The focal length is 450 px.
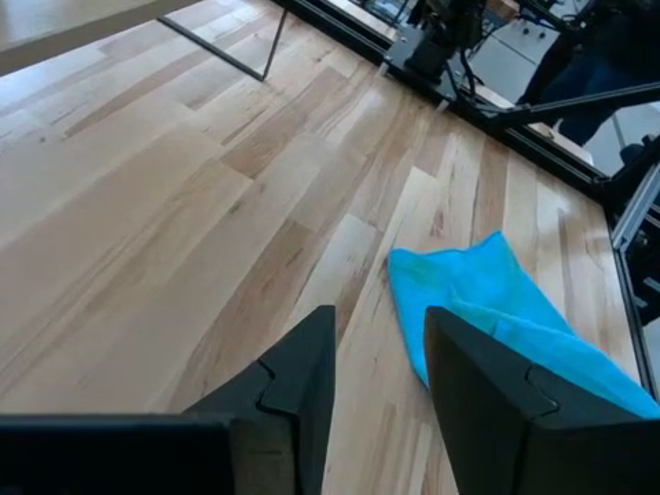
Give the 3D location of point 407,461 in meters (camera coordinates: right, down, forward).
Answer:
(0.053, 0.147, 0.301)

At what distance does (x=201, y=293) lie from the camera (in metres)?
0.321

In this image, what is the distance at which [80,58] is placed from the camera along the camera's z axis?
16.94 inches

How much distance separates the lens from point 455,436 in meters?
0.083

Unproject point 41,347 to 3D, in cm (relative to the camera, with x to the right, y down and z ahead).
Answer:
(-16.4, 5.7, 25.8)

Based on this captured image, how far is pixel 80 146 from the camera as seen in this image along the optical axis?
36.2 centimetres

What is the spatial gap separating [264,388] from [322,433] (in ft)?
0.074

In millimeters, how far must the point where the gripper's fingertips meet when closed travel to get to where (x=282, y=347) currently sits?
36

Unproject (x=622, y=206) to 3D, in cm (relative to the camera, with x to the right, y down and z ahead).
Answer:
(47.0, -6.5, 69.5)

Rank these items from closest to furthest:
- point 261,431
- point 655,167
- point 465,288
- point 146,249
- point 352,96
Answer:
point 261,431, point 146,249, point 465,288, point 352,96, point 655,167

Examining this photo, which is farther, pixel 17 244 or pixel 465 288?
pixel 465 288

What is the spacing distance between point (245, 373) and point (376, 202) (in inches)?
16.18

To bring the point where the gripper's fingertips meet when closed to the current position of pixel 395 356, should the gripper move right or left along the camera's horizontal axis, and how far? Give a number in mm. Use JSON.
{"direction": "right", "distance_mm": 38}

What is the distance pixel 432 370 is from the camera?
9.6 centimetres

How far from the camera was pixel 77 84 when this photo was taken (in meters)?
0.406

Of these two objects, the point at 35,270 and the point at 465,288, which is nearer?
the point at 35,270

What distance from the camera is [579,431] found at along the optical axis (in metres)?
0.047

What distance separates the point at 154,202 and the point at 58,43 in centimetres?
15.5

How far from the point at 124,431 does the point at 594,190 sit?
32.16 inches

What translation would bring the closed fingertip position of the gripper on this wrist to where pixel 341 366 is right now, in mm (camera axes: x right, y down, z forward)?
(-5, 68, 219)

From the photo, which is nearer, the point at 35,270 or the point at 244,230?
the point at 35,270

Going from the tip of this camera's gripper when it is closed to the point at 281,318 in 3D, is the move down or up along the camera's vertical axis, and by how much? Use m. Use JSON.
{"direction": "down", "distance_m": 0.033}

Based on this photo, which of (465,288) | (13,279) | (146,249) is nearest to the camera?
(13,279)

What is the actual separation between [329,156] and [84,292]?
28.7 cm

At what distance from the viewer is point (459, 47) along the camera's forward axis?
0.649m

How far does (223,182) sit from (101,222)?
110mm

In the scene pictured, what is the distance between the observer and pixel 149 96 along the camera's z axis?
0.434 m
